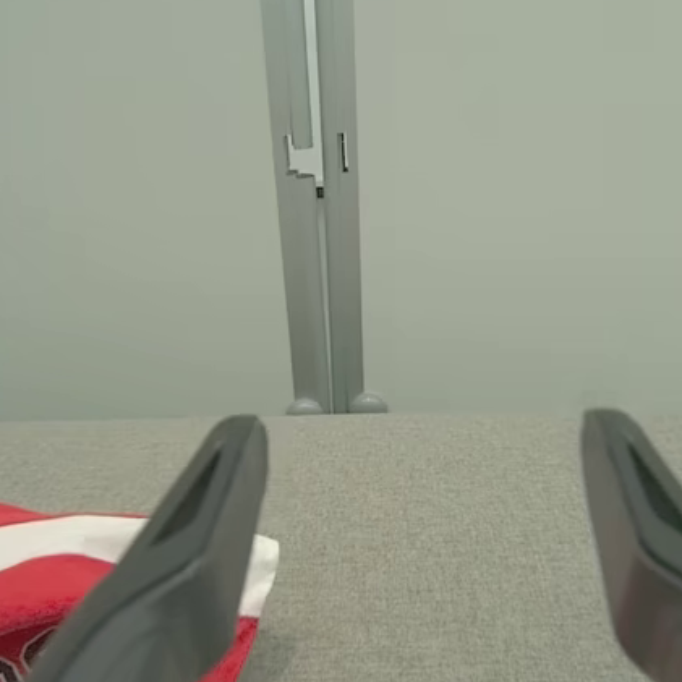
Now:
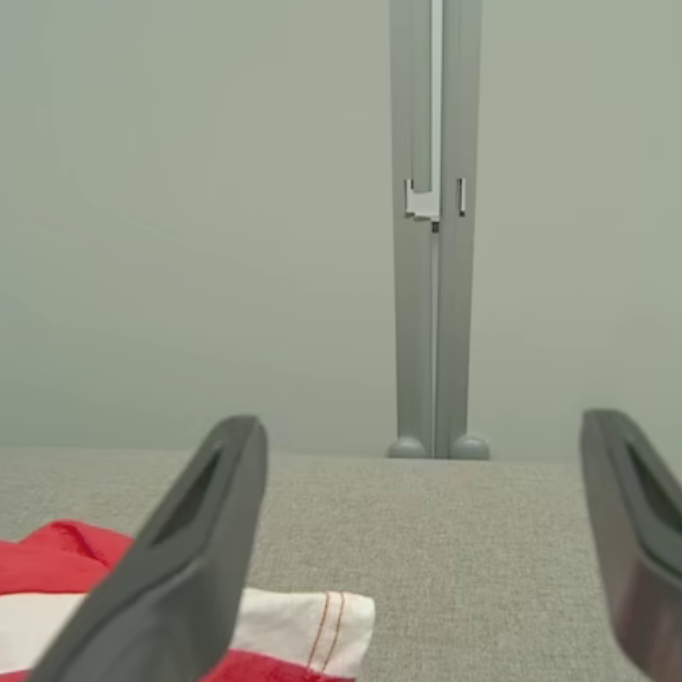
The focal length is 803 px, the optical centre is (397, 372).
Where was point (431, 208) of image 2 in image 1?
[313, 164]
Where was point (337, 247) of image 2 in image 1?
[221, 207]
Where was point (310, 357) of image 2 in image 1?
[200, 322]
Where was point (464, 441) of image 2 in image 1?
[361, 399]
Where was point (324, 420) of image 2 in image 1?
[219, 386]
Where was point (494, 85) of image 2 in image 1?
[371, 37]
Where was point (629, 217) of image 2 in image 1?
[511, 169]
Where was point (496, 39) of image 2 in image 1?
out of view
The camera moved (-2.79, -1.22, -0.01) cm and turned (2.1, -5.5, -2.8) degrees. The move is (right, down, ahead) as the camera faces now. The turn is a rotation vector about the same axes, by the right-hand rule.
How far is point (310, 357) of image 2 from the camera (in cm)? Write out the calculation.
Match in image 1: (200, 322)
Lens distortion: small
Without the rotation = (200, 322) rotated by (-2.1, 5.5, 2.8) degrees = (282, 345)
Shift in x = 282 - 310 = -28 px
Pixels from centre = 282 - 397 = -115 px
Depth = (focal length * move right - pixels from centre * move ahead) / shift = (803 * (-2.79) - (-115) * (-0.01)) / (-28) = (-2240.37 - 1.15) / (-28) = -2241.52 / (-28) = 80.1 cm
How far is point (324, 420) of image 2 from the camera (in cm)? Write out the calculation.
Match in image 1: (219, 386)
Lens distortion: small
Without the rotation = (219, 386) rotated by (-2.1, 5.5, 2.8) degrees = (297, 408)
Shift in x = 297 - 324 = -27 px
Pixels from centre = 297 - 397 = -100 px
Depth = (focal length * move right - pixels from centre * move ahead) / shift = (803 * (-2.79) - (-100) * (-0.01)) / (-27) = (-2240.37 - 1) / (-27) = -2241.37 / (-27) = 83.0 cm
